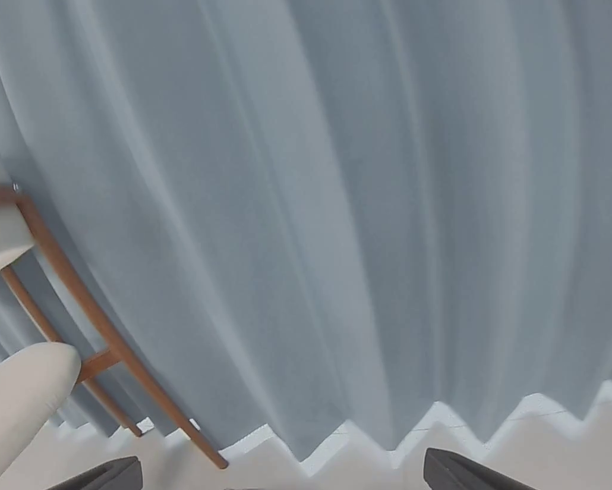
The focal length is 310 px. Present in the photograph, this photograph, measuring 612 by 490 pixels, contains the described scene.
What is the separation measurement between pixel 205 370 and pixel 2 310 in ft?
1.820

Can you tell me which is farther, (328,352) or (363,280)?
(328,352)

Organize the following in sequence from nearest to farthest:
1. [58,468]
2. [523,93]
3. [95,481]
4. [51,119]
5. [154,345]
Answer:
1. [95,481]
2. [523,93]
3. [51,119]
4. [154,345]
5. [58,468]

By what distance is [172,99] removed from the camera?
34.3cm

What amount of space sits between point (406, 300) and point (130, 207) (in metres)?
0.453

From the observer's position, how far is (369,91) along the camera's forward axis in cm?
33.4

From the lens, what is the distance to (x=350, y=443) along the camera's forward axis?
22.35 inches

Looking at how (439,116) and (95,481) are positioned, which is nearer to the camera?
(95,481)

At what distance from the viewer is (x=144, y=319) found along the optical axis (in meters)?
0.486

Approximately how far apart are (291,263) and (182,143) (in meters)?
0.225

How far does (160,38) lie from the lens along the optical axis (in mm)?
323

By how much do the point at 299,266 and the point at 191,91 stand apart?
28.1 cm

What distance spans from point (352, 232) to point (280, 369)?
26.7 cm

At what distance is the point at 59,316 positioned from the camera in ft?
1.940

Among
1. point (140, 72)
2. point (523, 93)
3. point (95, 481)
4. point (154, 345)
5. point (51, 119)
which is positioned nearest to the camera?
point (95, 481)

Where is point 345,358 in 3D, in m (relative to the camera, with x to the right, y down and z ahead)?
(0.065, 0.180, 0.469)

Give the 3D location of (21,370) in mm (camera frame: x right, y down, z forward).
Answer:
(-505, 195, 378)

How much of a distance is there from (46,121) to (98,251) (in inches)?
8.75

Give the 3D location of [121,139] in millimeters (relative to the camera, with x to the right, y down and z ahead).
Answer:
(-285, -177, 437)

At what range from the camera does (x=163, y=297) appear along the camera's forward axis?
503mm

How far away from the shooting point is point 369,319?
0.383 meters

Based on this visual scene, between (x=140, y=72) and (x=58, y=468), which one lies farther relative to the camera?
(x=58, y=468)

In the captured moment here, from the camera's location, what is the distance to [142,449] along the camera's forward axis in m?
0.671
